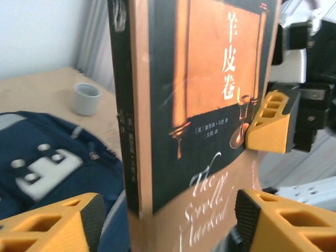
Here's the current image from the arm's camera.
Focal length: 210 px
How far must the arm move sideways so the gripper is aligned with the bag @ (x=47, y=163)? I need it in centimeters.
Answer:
22.8 cm to the left or so.
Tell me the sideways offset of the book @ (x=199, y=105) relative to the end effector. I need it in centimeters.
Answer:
Roughly 1.7 cm to the right for the book @ (x=199, y=105).
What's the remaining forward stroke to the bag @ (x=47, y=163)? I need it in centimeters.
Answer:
24.4 cm ahead.
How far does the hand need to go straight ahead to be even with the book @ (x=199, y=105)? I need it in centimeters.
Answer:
Approx. 3.3 cm.
